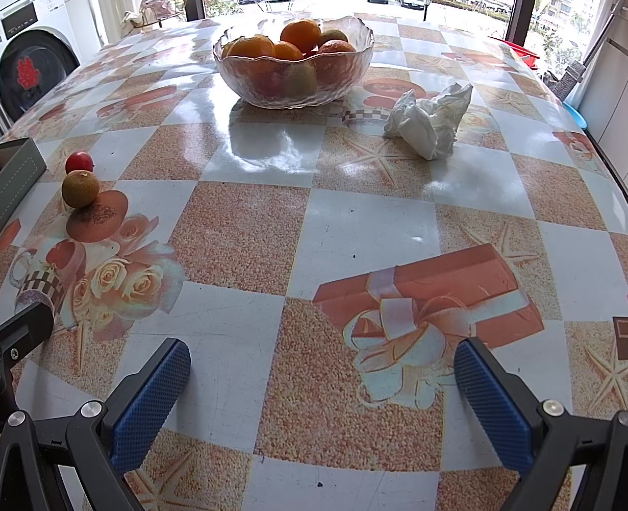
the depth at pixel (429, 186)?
16.2 cm

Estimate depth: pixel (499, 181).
16.5 cm

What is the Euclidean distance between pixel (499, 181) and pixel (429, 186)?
5.0 cm

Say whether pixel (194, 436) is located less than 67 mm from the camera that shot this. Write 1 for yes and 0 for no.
0

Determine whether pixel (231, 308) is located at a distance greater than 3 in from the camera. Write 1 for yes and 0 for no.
1

